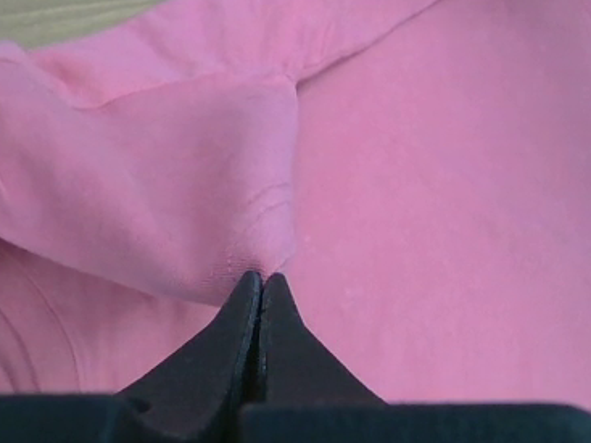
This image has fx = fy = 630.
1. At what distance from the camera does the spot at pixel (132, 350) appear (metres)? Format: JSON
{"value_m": 0.318}
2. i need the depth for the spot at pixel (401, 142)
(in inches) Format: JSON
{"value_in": 16.9}
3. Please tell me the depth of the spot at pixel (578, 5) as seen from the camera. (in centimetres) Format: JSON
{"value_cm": 55.5}
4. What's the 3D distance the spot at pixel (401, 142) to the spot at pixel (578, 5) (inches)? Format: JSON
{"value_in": 10.2}
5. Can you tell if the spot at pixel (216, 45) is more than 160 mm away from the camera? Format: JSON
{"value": true}
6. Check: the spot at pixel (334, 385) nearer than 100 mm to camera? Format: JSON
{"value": true}
